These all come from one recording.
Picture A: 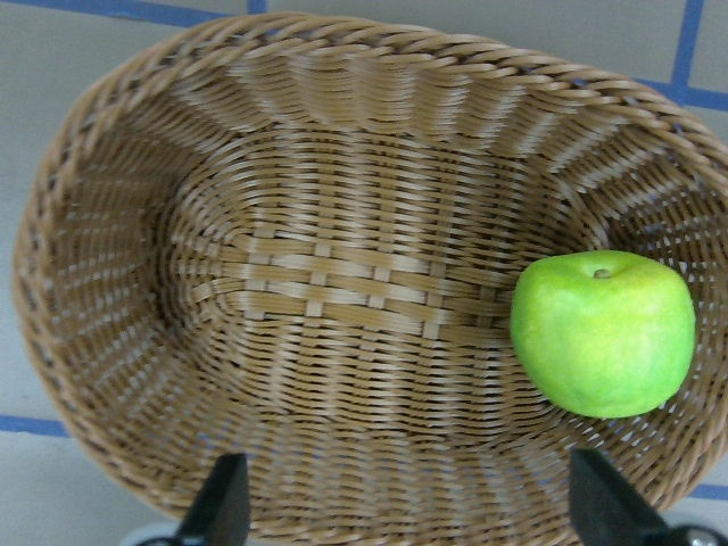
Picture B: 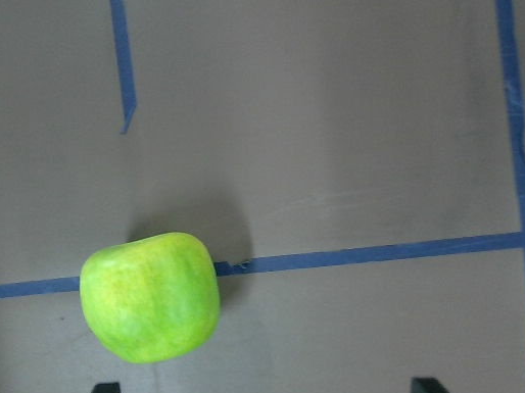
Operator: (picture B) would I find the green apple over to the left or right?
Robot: Left
